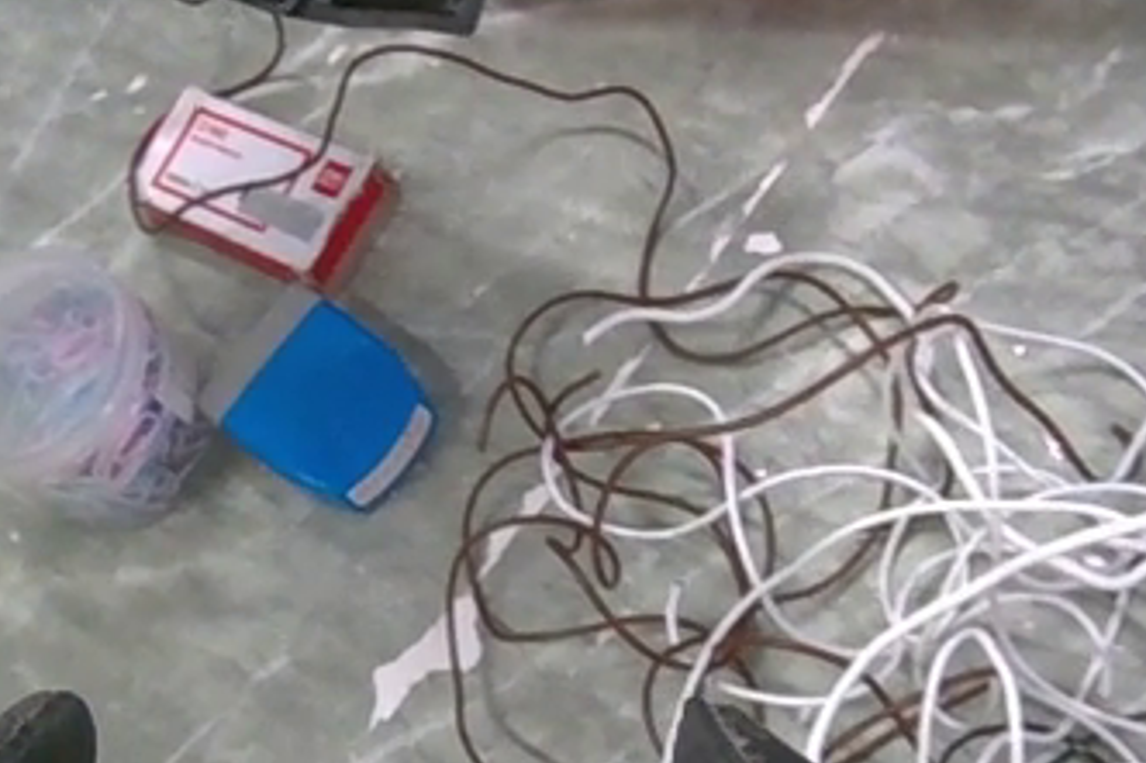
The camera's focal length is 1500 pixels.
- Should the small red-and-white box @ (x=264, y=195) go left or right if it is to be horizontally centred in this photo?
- Right.
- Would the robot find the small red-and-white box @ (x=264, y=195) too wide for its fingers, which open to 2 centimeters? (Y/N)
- Y.
